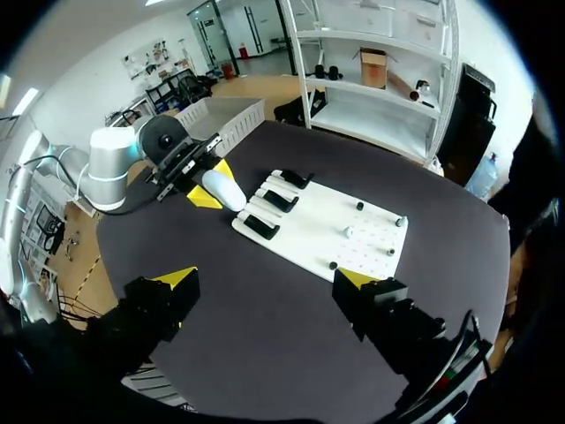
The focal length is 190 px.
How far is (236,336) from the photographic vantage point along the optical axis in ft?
0.767

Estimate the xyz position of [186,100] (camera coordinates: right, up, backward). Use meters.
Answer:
(-1.194, 1.491, -2.121)

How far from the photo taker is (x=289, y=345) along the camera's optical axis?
0.702ft

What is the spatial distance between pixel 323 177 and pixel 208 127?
488 millimetres

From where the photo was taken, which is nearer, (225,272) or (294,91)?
(225,272)

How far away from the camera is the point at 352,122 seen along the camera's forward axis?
145.1cm

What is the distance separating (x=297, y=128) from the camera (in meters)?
0.503

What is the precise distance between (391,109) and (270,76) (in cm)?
269.3

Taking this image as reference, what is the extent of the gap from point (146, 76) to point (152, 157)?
4.402 m

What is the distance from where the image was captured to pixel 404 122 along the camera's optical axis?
1341 millimetres

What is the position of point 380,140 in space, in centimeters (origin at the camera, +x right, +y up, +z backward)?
(88.1, 52.8, -125.7)

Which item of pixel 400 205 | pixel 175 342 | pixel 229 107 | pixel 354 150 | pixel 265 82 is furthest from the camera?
pixel 265 82

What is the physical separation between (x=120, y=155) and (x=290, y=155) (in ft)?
1.254

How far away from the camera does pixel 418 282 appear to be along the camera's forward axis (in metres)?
0.215

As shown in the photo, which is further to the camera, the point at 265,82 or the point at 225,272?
the point at 265,82

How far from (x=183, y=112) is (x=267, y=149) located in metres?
0.431

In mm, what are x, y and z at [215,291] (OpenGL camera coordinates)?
(-95, -145, -283)

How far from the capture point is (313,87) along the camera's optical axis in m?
1.673

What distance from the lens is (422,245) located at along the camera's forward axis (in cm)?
24.7

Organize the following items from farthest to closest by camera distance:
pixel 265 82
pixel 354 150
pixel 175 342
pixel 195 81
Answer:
pixel 265 82 → pixel 195 81 → pixel 354 150 → pixel 175 342

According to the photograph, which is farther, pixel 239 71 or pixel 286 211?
pixel 239 71

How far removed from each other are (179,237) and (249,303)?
0.685ft

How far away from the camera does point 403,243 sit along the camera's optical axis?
25.6 cm
